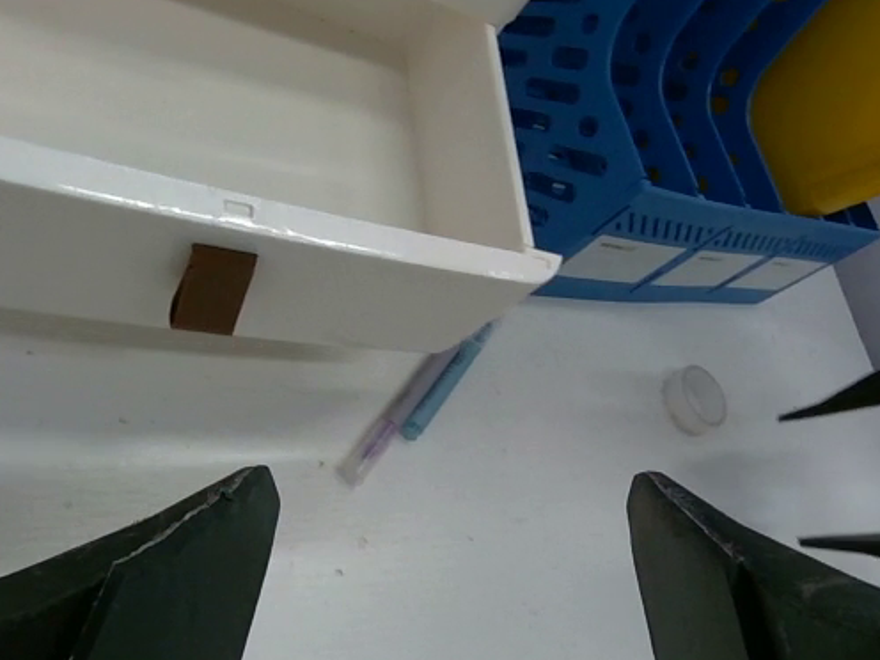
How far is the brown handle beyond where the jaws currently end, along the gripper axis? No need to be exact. Approximately 0.09 m.
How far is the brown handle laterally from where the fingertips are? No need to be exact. Close to 0.08 m to the left.
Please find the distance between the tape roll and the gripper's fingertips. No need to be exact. About 0.43 m straight-line.
